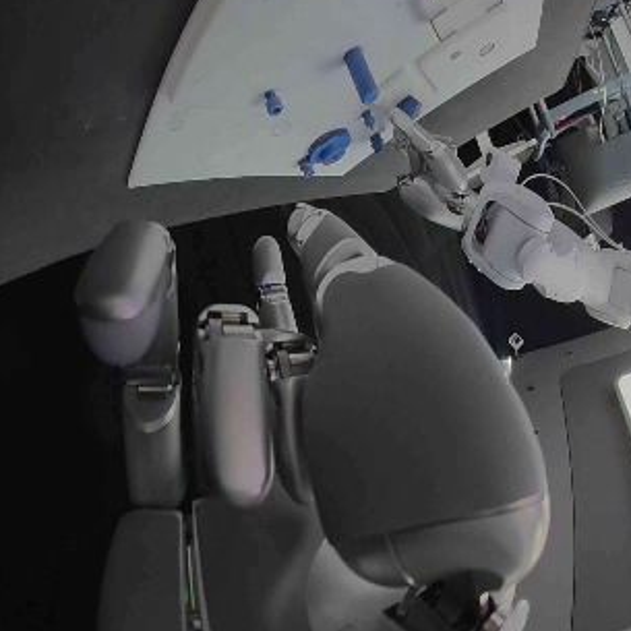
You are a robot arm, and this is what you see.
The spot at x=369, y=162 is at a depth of 527mm.
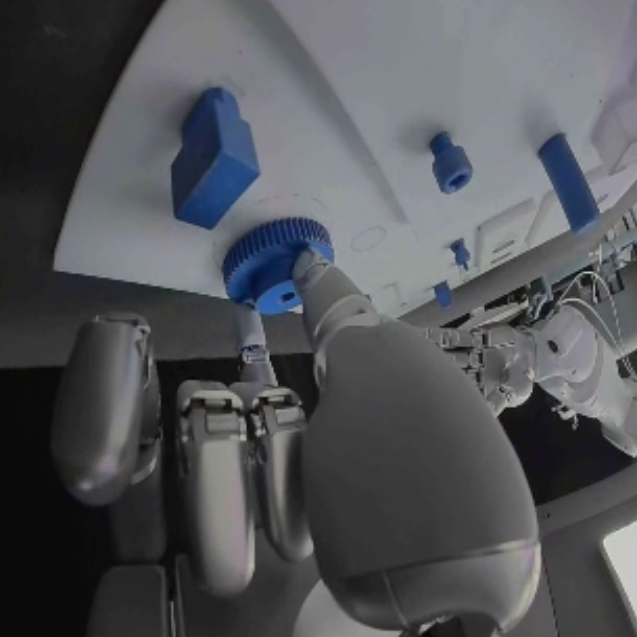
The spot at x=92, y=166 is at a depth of 66mm.
